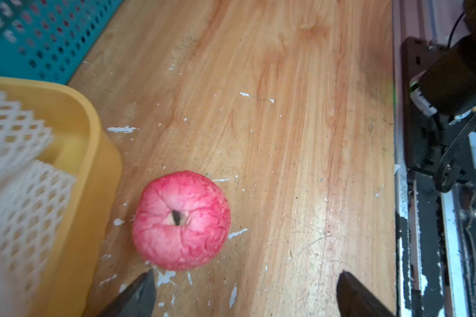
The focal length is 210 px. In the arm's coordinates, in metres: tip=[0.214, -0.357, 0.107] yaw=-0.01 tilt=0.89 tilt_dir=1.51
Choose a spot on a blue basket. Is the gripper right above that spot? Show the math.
Blue basket: at (21, 31)
Spot straight below the gripper: (239, 274)
Error right in the picture ≈ -0.181 m
Error up in the picture ≈ 0.169 m
Picture right, in the arm's axes = (cos(yaw), sin(yaw)) = (cos(-0.01), sin(-0.01)) = (1.000, -0.010)
Picture up, in the arm's axes = (-sin(yaw), cos(yaw)) = (0.010, 1.000)
Move = error right × picture right + error up × picture up = -0.181 × (1.000, -0.010) + 0.169 × (0.010, 1.000) = (-0.179, 0.171) m
Goal = tip + move = (0.214, -0.357) + (-0.179, 0.171) = (0.035, -0.186) m
Distance to move = √((-0.179)² + 0.171²) = 0.248 m
Lined up (within 0.02 m)? 0.248 ≥ 0.02, so no
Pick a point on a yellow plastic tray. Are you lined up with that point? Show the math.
Yellow plastic tray: at (83, 232)
Spot straight below the gripper: (239, 274)
Error right in the picture ≈ -0.105 m
Error up in the picture ≈ 0.026 m
Picture right, in the arm's axes = (cos(yaw), sin(yaw)) = (cos(-0.01), sin(-0.01)) = (1.000, -0.010)
Picture up, in the arm's axes = (-sin(yaw), cos(yaw)) = (0.010, 1.000)
Move = error right × picture right + error up × picture up = -0.105 × (1.000, -0.010) + 0.026 × (0.010, 1.000) = (-0.105, 0.027) m
Goal = tip + move = (0.214, -0.357) + (-0.105, 0.027) = (0.109, -0.330) m
Distance to move = √((-0.105)² + 0.027²) = 0.108 m
Lined up (within 0.02 m)? 0.108 ≥ 0.02, so no
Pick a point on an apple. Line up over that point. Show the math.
Apple: at (181, 224)
Spot straight below the gripper: (239, 274)
Error right in the picture ≈ -0.038 m
Error up in the picture ≈ 0.030 m
Picture right, in the arm's axes = (cos(yaw), sin(yaw)) = (cos(-0.01), sin(-0.01)) = (1.000, -0.010)
Picture up, in the arm's axes = (-sin(yaw), cos(yaw)) = (0.010, 1.000)
Move = error right × picture right + error up × picture up = -0.038 × (1.000, -0.010) + 0.030 × (0.010, 1.000) = (-0.038, 0.030) m
Goal = tip + move = (0.214, -0.357) + (-0.038, 0.030) = (0.176, -0.327) m
Distance to move = √((-0.038)² + 0.030²) = 0.048 m
Lined up before moving (within 0.02 m)? 0.048 ≥ 0.02, so no
